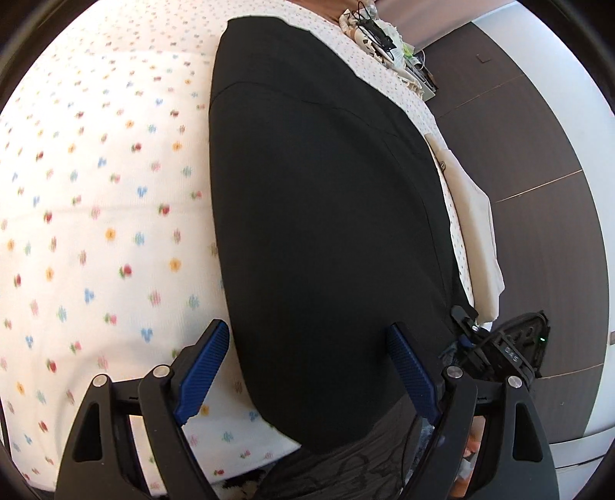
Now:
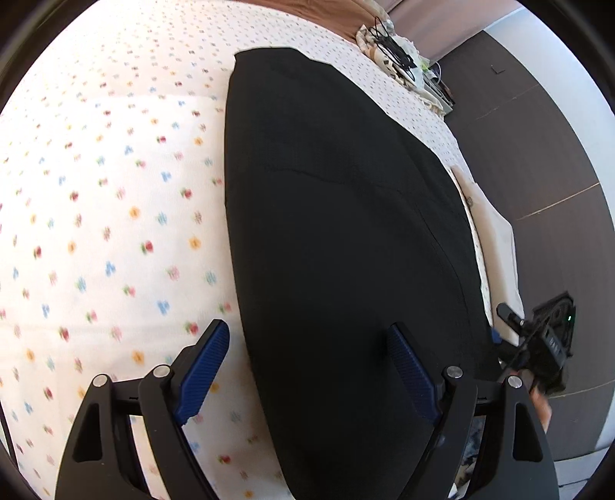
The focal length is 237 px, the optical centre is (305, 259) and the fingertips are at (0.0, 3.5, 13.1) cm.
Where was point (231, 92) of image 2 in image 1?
[218, 48]
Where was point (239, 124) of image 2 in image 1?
[226, 63]
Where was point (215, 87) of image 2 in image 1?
[204, 47]
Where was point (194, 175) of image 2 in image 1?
[183, 104]
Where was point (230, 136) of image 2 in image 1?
[215, 75]
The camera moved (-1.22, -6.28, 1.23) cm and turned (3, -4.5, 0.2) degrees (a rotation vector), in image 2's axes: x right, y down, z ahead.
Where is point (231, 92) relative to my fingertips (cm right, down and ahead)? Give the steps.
Same point in image 1: (218, 48)
Lens distortion: too large to triangulate
Depth by eye ≈ 16.7 cm
Right of the camera ≈ -6.7 cm
Down from the camera ≈ -15.2 cm
Offset = (right, down, depth) - fingertips = (-6.7, -15.2, 16.7) - (0.0, 3.5, 13.1) = (-6.7, -18.7, 3.6) cm
Between the fingers? no
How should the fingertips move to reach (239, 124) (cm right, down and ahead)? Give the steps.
Same point in image 1: (226, 63)
Lens distortion: too large to triangulate
Depth by eye ≈ 15.0 cm
Right of the camera ≈ -4.9 cm
Down from the camera ≈ -10.0 cm
Offset = (right, down, depth) - fingertips = (-4.9, -10.0, 15.0) - (0.0, 3.5, 13.1) = (-4.9, -13.5, 1.9) cm
Between the fingers? no
